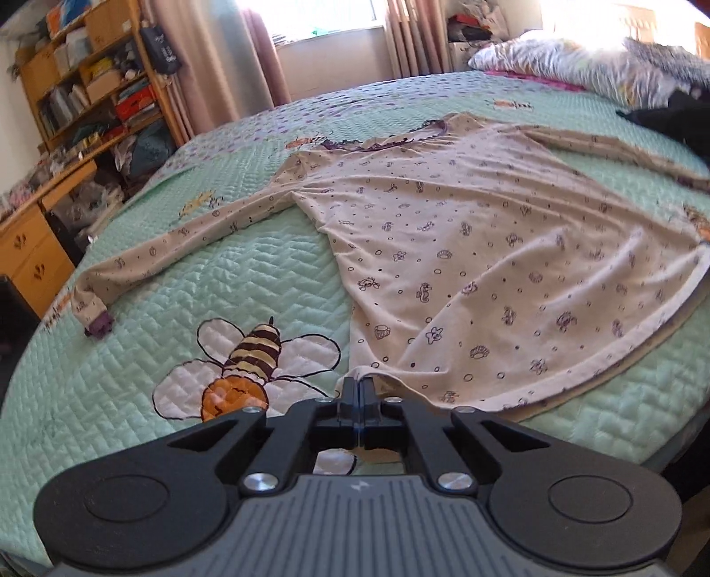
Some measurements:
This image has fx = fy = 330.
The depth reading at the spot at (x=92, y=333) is thirty-two centimetres.
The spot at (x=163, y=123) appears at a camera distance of one hundred sixty-seven centimetres.
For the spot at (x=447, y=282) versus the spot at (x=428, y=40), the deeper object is the spot at (x=428, y=40).
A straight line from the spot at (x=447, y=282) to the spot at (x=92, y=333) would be forty-two centimetres long.
